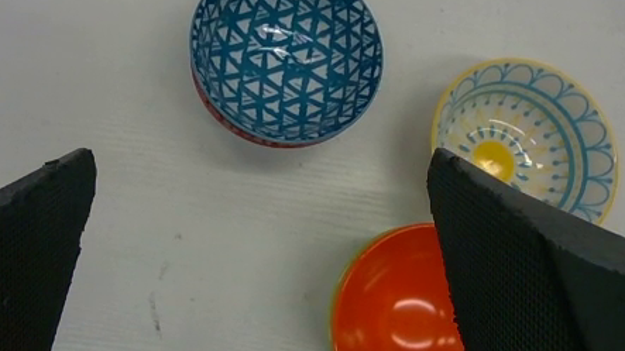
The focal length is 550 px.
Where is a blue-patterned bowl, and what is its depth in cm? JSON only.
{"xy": [512, 116], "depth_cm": 38.5}
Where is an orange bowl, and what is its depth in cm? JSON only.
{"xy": [397, 344], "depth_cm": 31.8}
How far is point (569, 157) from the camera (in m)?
0.368
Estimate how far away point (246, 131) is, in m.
0.319
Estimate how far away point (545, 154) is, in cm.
38.0
